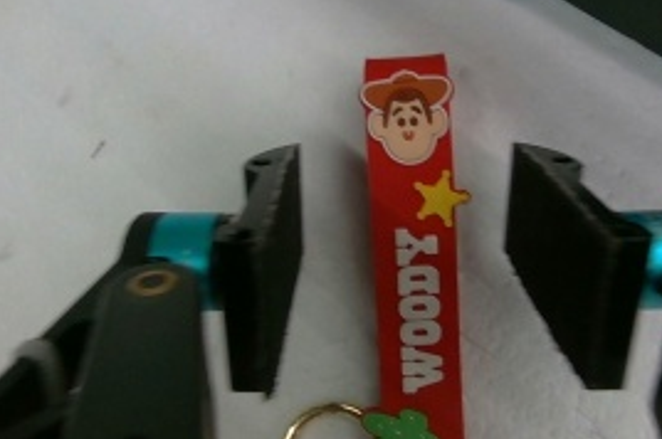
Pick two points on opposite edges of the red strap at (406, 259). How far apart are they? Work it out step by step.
Actual size ≈ 1.5 cm
Opposite edges: (374, 261), (455, 258)
Apparent size = √((455 − 374)² + (261 − 258)²) = 81 px
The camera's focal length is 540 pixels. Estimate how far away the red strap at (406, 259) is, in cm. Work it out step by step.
Depth = focal length × actual size ÷ apparent size = 540 × 1.5 ÷ 81 = 10.0 cm
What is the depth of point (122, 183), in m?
0.122
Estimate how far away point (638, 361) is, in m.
0.108
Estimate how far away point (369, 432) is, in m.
0.105
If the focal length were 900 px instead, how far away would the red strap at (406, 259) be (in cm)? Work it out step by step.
Depth = focal length × actual size ÷ apparent size = 900 × 1.5 ÷ 81 = 16.7 cm
